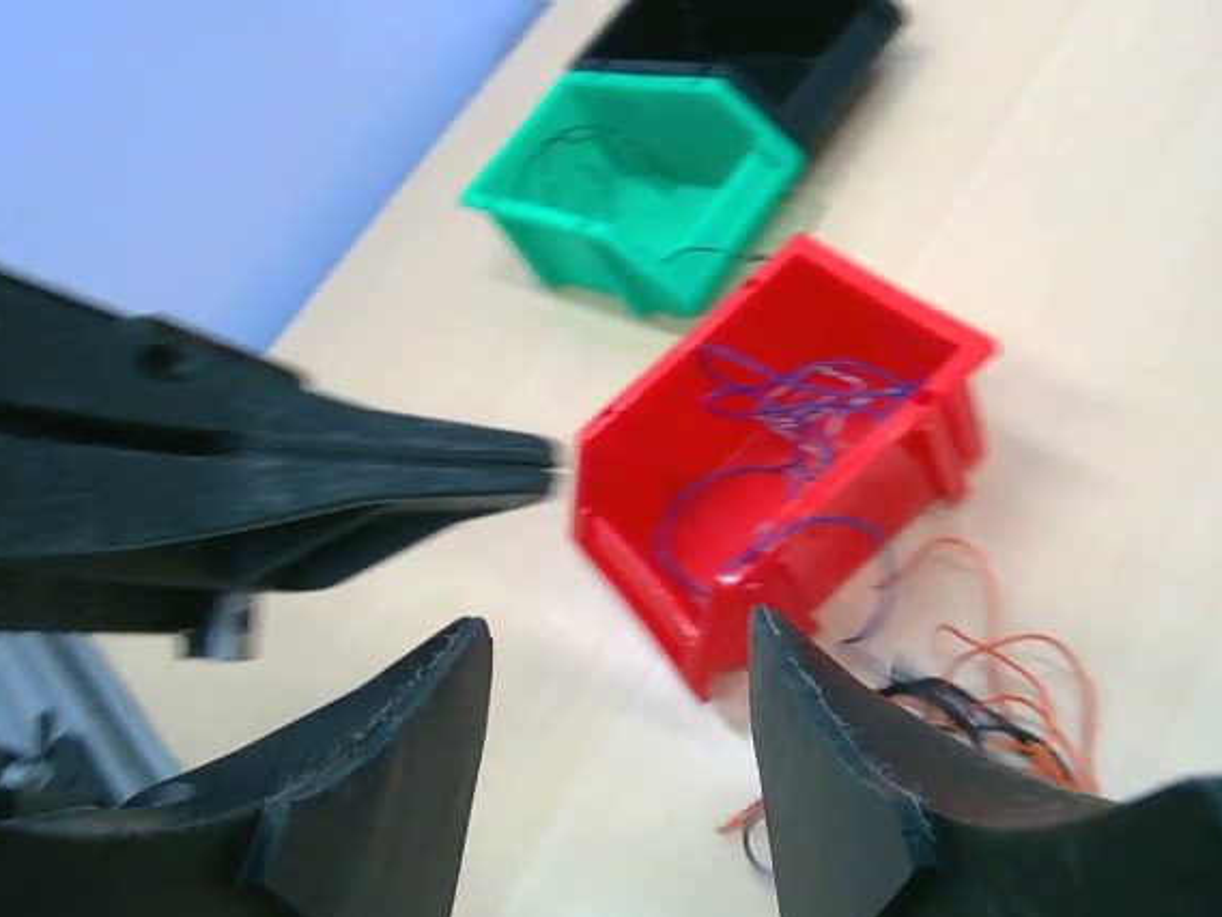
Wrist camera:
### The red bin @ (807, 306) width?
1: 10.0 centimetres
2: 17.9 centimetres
2

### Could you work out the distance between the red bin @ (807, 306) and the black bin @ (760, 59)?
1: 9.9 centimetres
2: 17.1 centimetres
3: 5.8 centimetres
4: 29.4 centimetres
4

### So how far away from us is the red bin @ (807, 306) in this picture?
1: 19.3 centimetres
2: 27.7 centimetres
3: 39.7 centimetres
3

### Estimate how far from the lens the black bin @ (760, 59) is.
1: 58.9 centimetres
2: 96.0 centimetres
1

